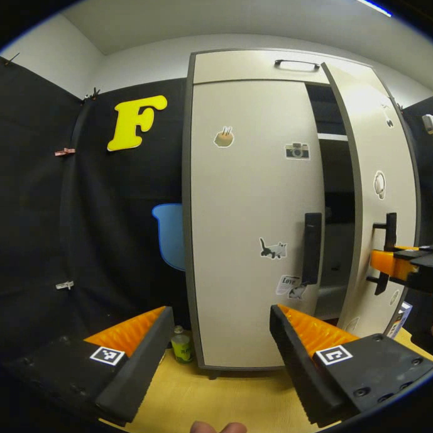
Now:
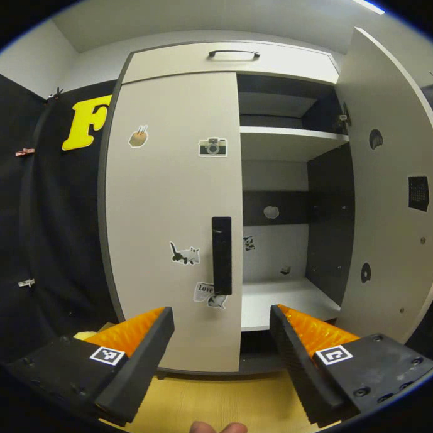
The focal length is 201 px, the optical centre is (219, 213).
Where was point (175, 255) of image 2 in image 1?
[264, 250]
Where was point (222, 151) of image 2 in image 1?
[305, 154]
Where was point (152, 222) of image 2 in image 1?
[242, 219]
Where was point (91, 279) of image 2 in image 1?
[138, 281]
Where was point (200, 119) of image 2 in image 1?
[281, 124]
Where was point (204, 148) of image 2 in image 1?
[290, 151]
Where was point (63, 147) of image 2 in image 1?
[109, 147]
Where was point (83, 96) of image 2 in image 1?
[123, 97]
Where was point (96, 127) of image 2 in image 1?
[144, 128]
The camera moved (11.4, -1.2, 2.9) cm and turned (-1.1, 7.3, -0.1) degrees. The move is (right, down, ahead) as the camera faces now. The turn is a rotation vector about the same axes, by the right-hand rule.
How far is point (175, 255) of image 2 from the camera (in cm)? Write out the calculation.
Same point in image 1: (264, 250)
Lens distortion: too large to triangulate
Estimated depth ≈ 34.3 cm
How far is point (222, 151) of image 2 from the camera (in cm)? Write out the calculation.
Same point in image 1: (305, 154)
Lens distortion: too large to triangulate
Estimated depth ≈ 33.4 cm
